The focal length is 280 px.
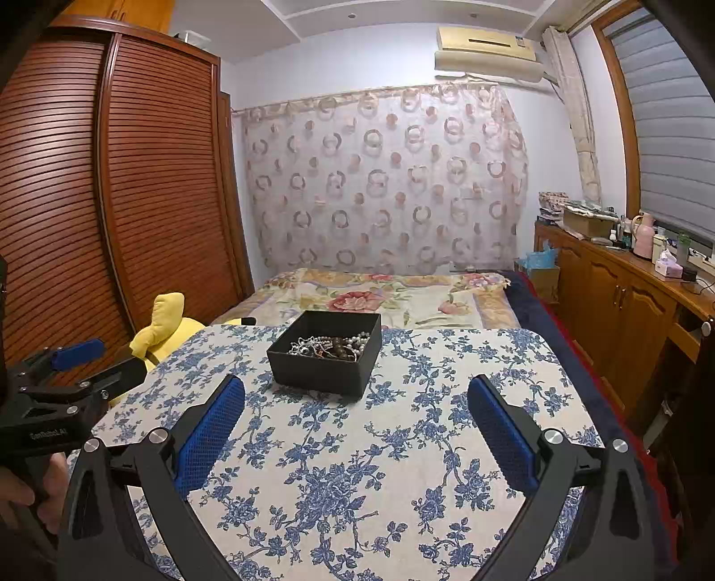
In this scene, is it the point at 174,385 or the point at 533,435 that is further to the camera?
the point at 174,385

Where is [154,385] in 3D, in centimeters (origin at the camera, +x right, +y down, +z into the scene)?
(-34.7, 14.4, 36.5)

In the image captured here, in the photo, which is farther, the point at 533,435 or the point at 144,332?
the point at 144,332

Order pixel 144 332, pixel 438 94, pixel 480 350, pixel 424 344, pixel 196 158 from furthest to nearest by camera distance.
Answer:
1. pixel 438 94
2. pixel 196 158
3. pixel 144 332
4. pixel 424 344
5. pixel 480 350

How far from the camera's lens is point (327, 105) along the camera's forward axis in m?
1.787

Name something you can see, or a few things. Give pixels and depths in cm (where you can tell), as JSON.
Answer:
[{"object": "yellow plush toy", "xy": [167, 329], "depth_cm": 64.0}, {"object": "brown slatted wardrobe", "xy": [111, 201]}, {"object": "cluttered wooden cabinet", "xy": [626, 304]}, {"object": "blue-flowered cloth", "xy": [379, 447], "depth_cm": 26.1}, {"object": "black open box", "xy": [321, 366], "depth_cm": 32.8}]

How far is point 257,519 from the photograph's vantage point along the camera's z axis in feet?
0.595

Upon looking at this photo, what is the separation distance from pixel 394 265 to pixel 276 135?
1.499 m

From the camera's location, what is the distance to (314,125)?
6.136ft

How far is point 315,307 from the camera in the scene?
4.160ft

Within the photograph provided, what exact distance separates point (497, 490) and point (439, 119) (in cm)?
222.9

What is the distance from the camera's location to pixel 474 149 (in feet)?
5.652

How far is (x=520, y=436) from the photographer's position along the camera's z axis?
67mm

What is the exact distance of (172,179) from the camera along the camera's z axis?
0.890 m

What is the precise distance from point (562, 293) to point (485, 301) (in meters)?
0.881

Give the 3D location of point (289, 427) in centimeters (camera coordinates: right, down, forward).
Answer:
(-7.9, 14.8, 29.4)

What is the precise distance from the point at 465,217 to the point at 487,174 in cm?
40.2

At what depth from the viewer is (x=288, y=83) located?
5.745ft
